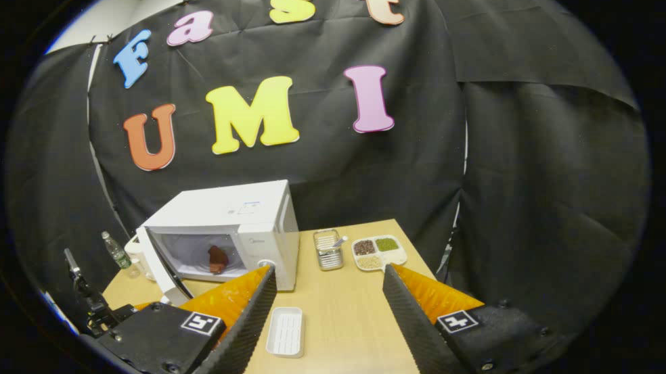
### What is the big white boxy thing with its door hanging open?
a microwave oven

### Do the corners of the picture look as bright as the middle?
No, the corners are black, with the scene showing inside a rounded fisheye-style view.

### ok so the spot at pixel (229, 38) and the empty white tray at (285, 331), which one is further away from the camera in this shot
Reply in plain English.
Of the spot at pixel (229, 38) and the empty white tray at (285, 331), the more distant from the viewpoint is the spot at pixel (229, 38).

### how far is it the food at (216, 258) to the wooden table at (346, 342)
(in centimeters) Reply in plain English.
Taking depth into account, the food at (216, 258) and the wooden table at (346, 342) are 48.8cm apart.

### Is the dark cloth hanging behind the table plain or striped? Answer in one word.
plain

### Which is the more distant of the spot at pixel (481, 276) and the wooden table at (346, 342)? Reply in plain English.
Of the spot at pixel (481, 276) and the wooden table at (346, 342), the more distant from the viewpoint is the spot at pixel (481, 276).

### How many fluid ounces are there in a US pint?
There are 16 US fluid ounces in a US pint.

